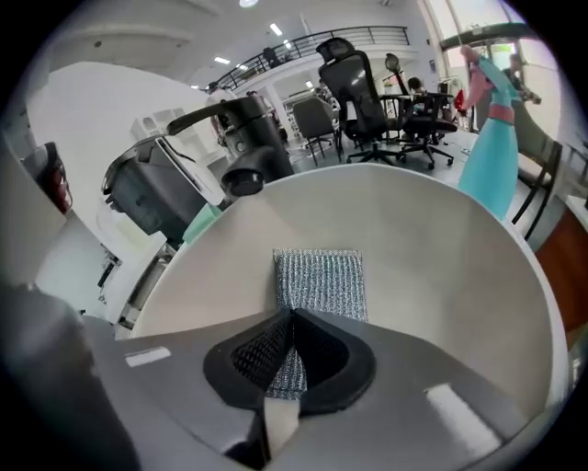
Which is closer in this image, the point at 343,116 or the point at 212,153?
the point at 343,116

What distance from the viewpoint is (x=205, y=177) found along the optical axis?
111.6 centimetres

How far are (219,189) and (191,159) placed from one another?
0.432m

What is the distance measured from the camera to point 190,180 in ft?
3.072

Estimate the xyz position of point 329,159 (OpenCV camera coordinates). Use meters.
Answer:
(0.513, -1.185, 1.823)

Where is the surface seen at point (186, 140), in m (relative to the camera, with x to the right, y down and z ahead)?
(-1.892, -1.766, 1.749)

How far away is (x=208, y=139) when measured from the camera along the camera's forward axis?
7.263 feet

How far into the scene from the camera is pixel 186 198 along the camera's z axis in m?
0.894

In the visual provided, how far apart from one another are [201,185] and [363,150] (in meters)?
2.080

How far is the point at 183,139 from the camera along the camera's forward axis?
1.701 m

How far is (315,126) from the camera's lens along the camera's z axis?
1.287m

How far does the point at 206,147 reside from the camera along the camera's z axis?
2.152 meters

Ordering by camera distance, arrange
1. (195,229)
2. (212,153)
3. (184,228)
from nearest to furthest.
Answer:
(195,229), (184,228), (212,153)

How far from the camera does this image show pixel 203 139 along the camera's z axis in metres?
2.096

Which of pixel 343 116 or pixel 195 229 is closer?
pixel 195 229

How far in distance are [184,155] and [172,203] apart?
481 millimetres

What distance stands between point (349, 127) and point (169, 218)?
162.6 cm
